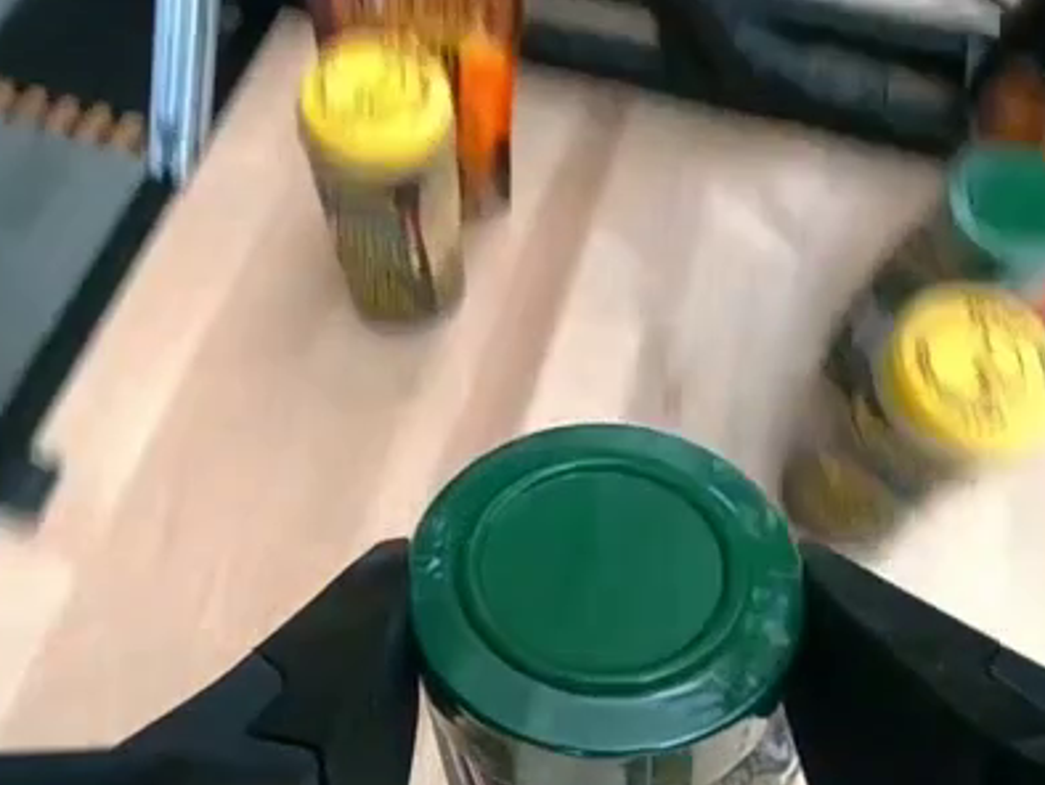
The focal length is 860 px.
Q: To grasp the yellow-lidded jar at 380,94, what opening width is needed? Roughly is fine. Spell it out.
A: Five centimetres.
